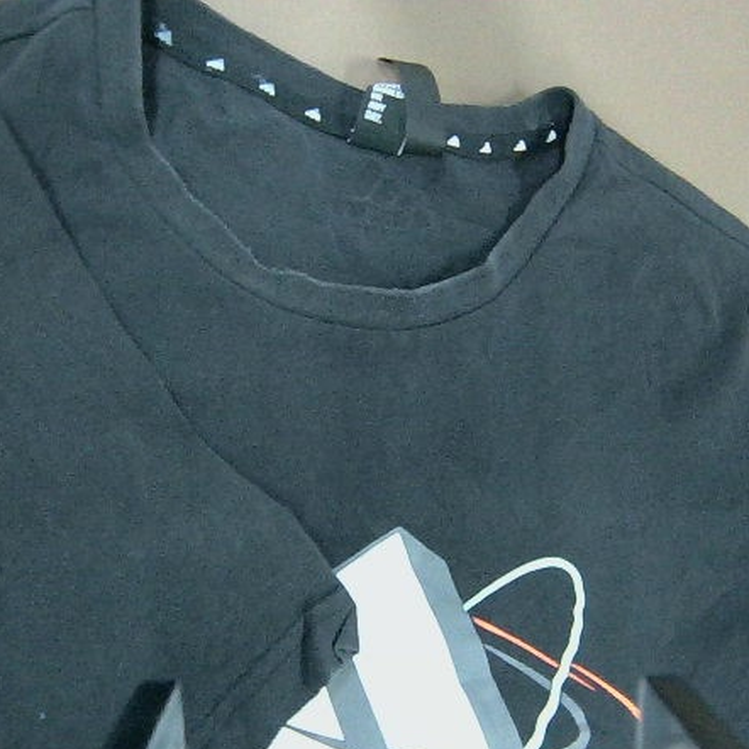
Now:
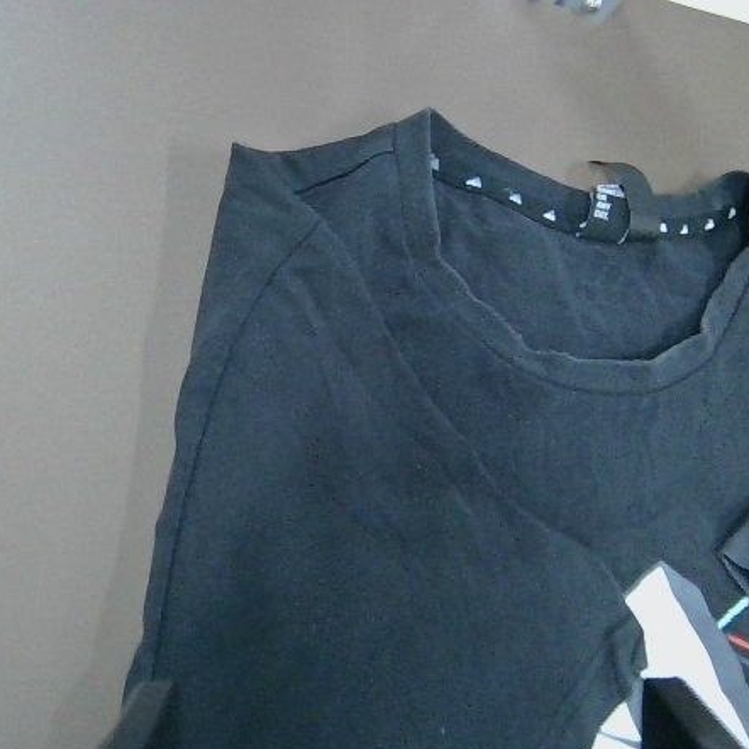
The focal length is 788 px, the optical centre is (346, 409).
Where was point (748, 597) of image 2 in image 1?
[508, 576]
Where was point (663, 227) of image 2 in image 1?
[454, 141]
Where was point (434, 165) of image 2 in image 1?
[164, 37]
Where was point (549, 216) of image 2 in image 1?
[313, 114]
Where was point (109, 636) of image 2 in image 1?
out of view
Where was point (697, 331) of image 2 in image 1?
[481, 263]
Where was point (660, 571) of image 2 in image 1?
[396, 539]
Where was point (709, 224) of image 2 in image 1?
[519, 145]
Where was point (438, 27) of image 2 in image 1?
out of view
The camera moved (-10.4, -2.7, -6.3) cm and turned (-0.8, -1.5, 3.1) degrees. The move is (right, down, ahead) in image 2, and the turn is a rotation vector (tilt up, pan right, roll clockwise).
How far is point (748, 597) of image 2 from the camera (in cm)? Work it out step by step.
Match in image 1: (508, 576)
Lens distortion: small
With the camera's turn undone = (508, 576) rotated by (0.8, 1.5, -3.1) degrees = (538, 556)
Shift in x = 538 - 748 = -210 px
Pixels from centre = 538 - 346 = 192 px
Depth = (focal length * move right - pixels from centre * move ahead) / shift = (788 * (-10.4) - 192 * (-6.3)) / (-210) = (-8195.2 - (-1209.6)) / (-210) = -6985.6 / (-210) = 33.3 cm
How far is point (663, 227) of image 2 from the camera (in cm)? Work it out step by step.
Match in image 1: (454, 141)
Lens distortion: small
With the camera's turn undone = (454, 141) rotated by (0.8, 1.5, -3.1) degrees = (461, 122)
Shift in x = 461 - 663 = -202 px
Pixels from centre = 461 - 346 = 115 px
Depth = (focal length * move right - pixels from centre * move ahead) / shift = (788 * (-10.4) - 115 * (-6.3)) / (-202) = (-8195.2 - (-724.5)) / (-202) = -7470.7 / (-202) = 37.0 cm
